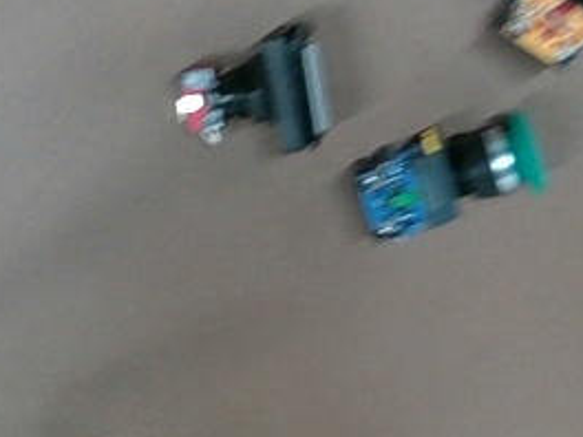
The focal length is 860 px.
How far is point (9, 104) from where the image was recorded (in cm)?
38.6

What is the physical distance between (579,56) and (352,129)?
0.104 m

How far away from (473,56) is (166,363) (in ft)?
0.688

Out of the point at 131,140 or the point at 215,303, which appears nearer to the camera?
the point at 131,140

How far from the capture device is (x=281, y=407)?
437 mm

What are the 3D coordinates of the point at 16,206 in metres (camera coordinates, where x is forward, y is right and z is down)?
(0.403, -0.130, -0.006)

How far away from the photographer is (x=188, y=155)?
0.392 m

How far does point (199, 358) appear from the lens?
429 millimetres

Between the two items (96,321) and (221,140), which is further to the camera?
(96,321)

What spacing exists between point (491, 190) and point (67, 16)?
0.199 m

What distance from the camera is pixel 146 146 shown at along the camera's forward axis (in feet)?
1.281

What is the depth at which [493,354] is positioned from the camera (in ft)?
1.389

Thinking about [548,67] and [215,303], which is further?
[215,303]

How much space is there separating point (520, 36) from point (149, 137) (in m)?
0.168

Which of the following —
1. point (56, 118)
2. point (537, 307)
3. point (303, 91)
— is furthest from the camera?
point (537, 307)

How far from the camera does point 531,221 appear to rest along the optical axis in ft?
1.307

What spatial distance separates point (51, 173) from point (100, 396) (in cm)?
11.9

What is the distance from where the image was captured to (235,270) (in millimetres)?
411

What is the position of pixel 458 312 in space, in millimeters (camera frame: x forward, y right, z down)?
(416, 81, 45)

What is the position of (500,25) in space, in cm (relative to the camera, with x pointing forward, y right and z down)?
(36.7, 9.0, -8.4)

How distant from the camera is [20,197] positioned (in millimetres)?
401

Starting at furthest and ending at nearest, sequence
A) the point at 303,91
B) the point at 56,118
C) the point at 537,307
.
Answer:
the point at 537,307, the point at 56,118, the point at 303,91

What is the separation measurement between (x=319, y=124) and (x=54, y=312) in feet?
0.548
